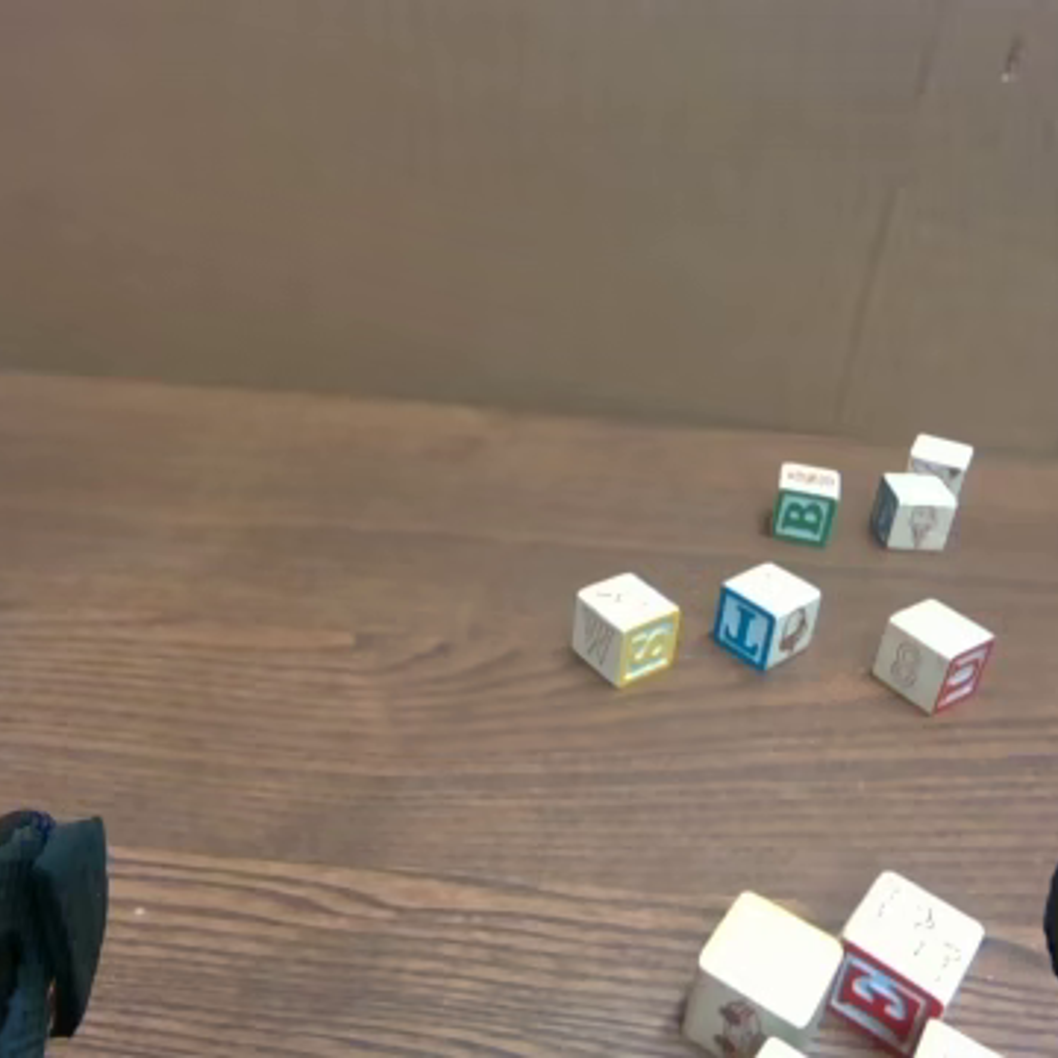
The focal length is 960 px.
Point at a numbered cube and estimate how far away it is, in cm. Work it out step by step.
Location: (768, 953)
Edge pixels: (700, 962), (822, 1006)
Apparent span = sqrt((822 - 700)^2 + (1006 - 962)^2) = 130 px
Real span ≈ 3.1 cm
Distance = focal length * real span / apparent span = 960 * 3.1 / 130 = 22.9 cm
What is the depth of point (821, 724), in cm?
37.3
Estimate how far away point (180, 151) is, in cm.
58.4
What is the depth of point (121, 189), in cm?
60.0
